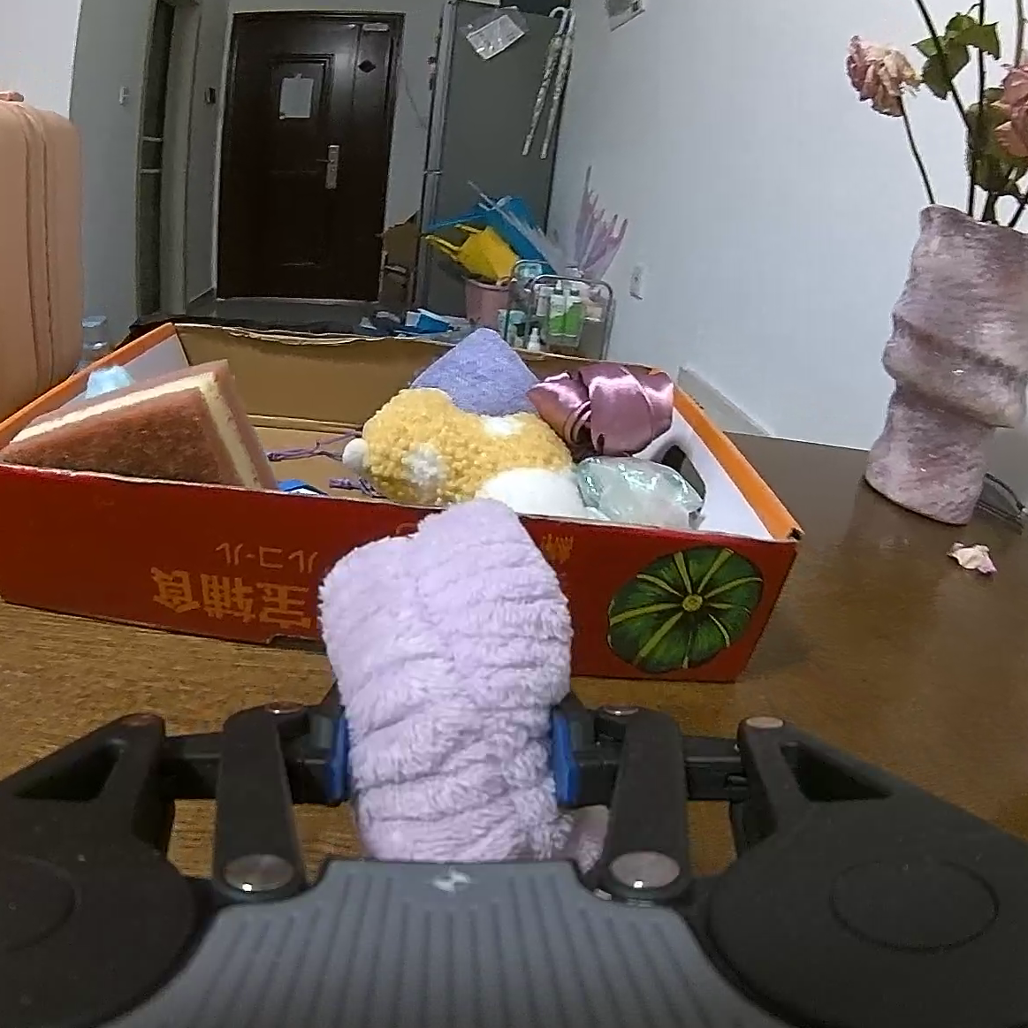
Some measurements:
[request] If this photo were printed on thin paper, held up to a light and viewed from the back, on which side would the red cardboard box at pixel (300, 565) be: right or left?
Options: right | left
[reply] right
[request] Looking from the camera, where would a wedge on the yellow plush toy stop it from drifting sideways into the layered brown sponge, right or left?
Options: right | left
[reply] left
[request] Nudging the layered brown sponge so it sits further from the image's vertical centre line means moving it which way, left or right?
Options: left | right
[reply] left
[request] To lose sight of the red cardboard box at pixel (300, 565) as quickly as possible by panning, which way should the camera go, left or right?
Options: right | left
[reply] right
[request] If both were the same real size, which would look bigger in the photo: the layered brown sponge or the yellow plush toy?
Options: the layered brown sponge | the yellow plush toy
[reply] the layered brown sponge
